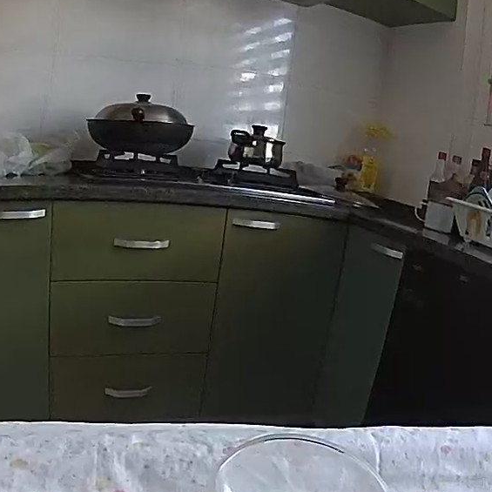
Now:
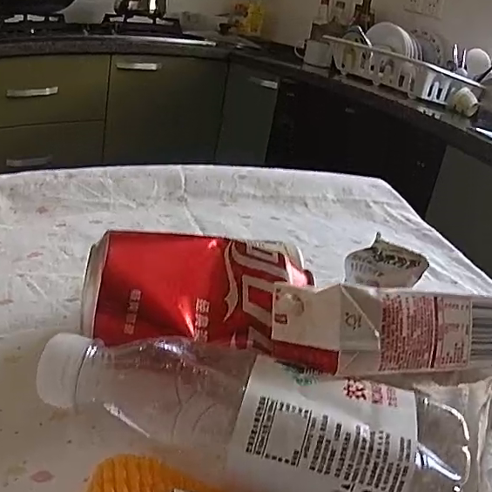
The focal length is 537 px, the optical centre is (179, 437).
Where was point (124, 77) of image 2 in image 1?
[240, 235]
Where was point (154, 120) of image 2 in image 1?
[269, 286]
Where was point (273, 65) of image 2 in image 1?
[393, 229]
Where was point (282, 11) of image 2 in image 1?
[396, 165]
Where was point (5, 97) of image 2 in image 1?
[112, 246]
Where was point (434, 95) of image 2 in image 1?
out of view
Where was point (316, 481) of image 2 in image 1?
out of view
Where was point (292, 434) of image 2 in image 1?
out of view
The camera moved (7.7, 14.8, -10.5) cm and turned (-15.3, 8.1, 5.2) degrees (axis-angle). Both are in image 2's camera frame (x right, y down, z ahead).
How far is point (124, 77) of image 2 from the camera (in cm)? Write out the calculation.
In image 1: (240, 235)
Lens distortion: too large to triangulate
Estimated depth ≈ 131.5 cm
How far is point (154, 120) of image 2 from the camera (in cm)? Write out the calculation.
In image 1: (269, 286)
Lens distortion: too large to triangulate
Estimated depth ≈ 145.0 cm
